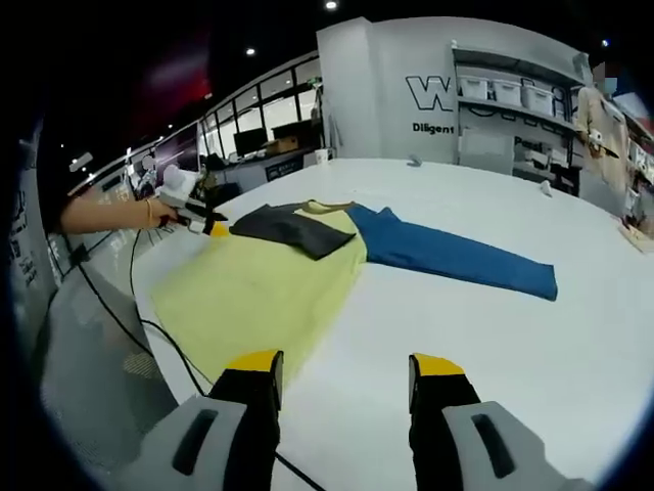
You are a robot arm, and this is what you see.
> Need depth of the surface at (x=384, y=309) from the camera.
23.8 cm.
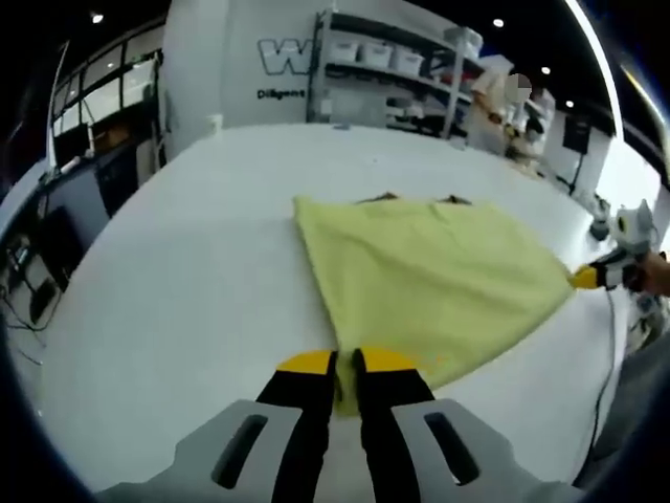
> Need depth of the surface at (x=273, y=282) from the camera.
16.6 cm.
